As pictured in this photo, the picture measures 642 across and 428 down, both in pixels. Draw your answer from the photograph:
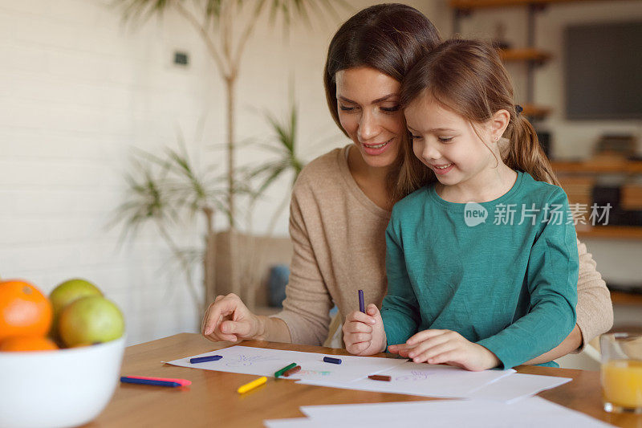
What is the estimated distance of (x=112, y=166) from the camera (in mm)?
3279

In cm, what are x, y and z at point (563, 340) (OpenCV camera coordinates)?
(42, 22, 121)

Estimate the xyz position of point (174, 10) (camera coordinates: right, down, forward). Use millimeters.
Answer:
(-755, -1051, 3576)

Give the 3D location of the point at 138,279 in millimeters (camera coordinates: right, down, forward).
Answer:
(-906, 327, 3443)

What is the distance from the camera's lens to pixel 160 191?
334 cm

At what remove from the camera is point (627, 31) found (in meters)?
4.73

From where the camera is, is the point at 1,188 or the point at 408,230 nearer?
the point at 408,230

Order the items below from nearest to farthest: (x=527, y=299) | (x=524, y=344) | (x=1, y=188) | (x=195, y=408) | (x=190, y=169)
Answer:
(x=195, y=408) → (x=524, y=344) → (x=527, y=299) → (x=1, y=188) → (x=190, y=169)

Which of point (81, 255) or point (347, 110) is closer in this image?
point (347, 110)

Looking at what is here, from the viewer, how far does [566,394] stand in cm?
93

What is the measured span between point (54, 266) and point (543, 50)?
3.69 m

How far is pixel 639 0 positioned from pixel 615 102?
2.40 feet

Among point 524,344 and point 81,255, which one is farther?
point 81,255

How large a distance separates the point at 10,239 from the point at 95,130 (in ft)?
2.12

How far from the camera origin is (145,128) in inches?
135

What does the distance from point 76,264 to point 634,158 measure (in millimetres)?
3495

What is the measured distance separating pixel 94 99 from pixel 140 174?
44 centimetres

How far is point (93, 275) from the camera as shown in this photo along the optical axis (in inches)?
127

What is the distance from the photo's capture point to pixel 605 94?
15.6 feet

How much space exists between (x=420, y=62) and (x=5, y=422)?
0.99 m

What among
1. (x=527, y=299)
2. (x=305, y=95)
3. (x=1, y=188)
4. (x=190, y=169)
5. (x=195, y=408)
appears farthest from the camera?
(x=305, y=95)

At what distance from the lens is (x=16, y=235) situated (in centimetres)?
286

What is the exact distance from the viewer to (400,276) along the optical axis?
146 centimetres
